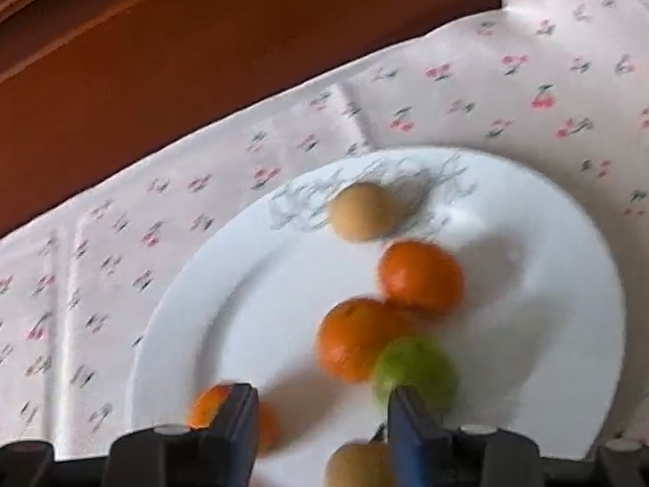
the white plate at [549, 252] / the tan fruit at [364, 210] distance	8 centimetres
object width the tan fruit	3 centimetres
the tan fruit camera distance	28 centimetres
